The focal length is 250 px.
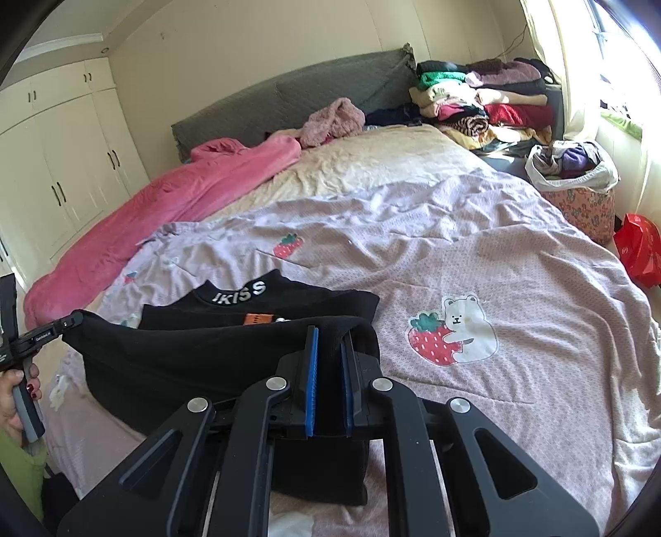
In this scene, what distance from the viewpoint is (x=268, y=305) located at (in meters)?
0.316

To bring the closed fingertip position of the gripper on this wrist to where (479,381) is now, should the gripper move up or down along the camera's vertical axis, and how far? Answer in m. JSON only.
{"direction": "down", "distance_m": 0.057}

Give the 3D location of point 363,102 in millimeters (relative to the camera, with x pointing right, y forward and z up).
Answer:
(254, 1528, 1226)

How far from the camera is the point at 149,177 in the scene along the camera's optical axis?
226.7cm

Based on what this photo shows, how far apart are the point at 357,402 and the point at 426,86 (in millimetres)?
1726

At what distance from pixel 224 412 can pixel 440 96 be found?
1.647m

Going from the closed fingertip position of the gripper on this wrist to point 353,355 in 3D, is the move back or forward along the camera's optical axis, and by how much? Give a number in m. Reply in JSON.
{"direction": "back", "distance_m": 0.036}

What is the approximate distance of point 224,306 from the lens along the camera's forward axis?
34.7 centimetres

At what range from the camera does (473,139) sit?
3.571 ft

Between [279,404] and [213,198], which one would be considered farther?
[213,198]

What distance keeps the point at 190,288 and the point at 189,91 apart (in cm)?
239.4

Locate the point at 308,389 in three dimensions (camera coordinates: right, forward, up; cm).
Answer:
(-0.6, 7.4, -3.8)

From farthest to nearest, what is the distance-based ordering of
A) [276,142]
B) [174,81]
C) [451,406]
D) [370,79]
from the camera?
[174,81]
[370,79]
[276,142]
[451,406]

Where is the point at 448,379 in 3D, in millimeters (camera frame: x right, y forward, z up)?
(103, 187, -93)

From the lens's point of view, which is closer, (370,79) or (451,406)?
(451,406)

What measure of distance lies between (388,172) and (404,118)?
103.8 centimetres

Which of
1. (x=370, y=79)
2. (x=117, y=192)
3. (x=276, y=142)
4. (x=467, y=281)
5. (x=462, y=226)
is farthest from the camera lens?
(x=117, y=192)

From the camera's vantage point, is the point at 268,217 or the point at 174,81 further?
the point at 174,81

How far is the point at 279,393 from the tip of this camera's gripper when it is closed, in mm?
61

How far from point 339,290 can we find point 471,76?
1624 millimetres

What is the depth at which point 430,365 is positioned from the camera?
8.10 inches

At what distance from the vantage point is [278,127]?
1727 mm

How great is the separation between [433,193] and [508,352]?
1.139 ft

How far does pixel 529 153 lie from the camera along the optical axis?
39.55 inches

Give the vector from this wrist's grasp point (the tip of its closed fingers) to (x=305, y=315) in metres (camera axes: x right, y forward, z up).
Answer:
(-0.027, 0.148, -0.013)

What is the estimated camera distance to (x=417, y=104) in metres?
1.397

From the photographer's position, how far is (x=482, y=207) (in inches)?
14.55
